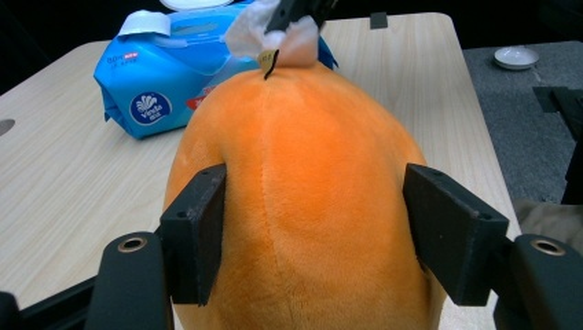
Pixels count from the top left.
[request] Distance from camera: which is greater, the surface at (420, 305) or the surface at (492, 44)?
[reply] the surface at (492, 44)
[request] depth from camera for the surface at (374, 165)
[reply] 8.8 cm
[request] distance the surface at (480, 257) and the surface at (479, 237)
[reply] 0.5 cm
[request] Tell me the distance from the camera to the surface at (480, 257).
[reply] 6.8 cm
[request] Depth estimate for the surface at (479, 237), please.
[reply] 6.6 cm
